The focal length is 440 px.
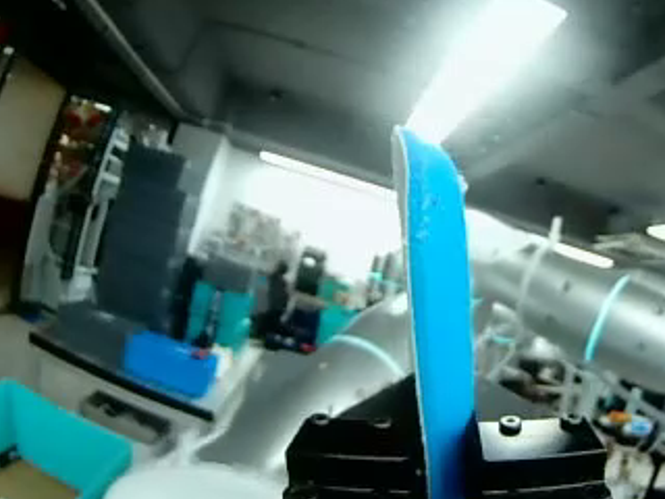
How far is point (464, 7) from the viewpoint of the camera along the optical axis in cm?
244.2

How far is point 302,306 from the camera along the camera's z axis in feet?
13.888

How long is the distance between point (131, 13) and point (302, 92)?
206.9 centimetres

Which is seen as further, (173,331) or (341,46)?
(341,46)

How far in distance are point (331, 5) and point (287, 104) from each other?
88.19 inches

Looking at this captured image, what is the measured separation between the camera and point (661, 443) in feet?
5.202

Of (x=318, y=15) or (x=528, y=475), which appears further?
(x=318, y=15)

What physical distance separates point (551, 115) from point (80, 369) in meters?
3.308

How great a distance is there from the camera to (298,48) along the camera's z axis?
3.715 meters

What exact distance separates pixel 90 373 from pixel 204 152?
166.91 inches

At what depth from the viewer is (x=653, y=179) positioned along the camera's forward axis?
3.308 m

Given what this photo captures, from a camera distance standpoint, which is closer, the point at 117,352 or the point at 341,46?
the point at 117,352

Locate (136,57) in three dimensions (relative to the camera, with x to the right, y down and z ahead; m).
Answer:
(-2.147, -1.875, 3.926)

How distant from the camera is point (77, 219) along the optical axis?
12.729ft

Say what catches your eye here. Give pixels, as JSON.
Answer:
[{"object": "insole", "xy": [439, 400]}]

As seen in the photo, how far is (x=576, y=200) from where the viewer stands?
4.659m

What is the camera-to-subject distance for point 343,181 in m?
5.162

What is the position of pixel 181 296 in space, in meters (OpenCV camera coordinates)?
(-0.734, 0.225, 2.027)
